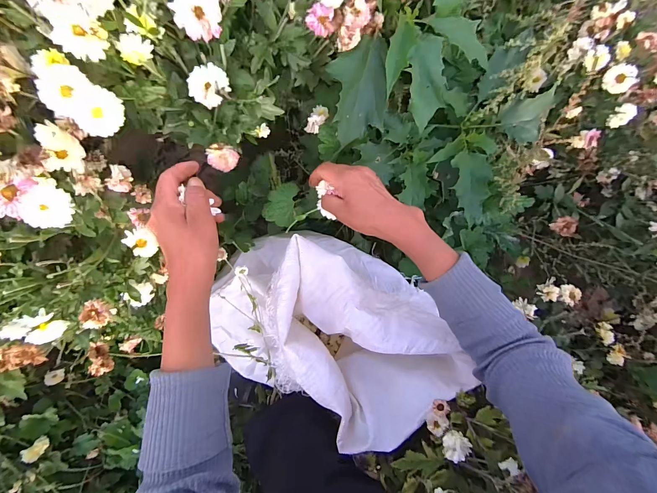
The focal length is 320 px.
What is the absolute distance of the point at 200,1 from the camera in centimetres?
27.7

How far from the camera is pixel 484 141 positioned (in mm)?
562

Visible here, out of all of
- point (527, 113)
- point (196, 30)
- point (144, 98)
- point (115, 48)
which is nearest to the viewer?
point (196, 30)

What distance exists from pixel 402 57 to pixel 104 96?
37.0 centimetres

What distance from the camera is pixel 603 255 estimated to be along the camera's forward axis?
570 mm

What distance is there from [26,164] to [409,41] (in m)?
0.48

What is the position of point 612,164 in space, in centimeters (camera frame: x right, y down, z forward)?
(53.0, -15.3, 59.1)

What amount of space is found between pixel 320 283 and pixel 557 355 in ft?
0.95

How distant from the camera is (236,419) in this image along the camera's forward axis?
77.7 cm

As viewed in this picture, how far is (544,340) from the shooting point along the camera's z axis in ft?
1.09

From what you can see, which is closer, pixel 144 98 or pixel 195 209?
pixel 195 209

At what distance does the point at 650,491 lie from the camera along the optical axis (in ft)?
0.59

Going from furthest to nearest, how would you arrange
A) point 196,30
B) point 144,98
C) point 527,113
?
point 527,113 > point 144,98 > point 196,30

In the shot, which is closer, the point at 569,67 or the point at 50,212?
the point at 50,212

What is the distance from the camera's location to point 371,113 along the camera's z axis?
1.619 ft

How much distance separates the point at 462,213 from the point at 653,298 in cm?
34.4

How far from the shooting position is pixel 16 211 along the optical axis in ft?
0.89

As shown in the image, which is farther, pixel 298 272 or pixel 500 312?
pixel 298 272

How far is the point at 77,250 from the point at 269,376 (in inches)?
14.20

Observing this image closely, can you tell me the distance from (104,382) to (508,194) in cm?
85.9

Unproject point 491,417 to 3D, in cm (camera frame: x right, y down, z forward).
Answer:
(18.2, 19.0, 35.3)

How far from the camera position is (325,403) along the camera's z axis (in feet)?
1.44

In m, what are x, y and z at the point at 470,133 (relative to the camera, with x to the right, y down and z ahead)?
(0.257, -0.205, 0.574)
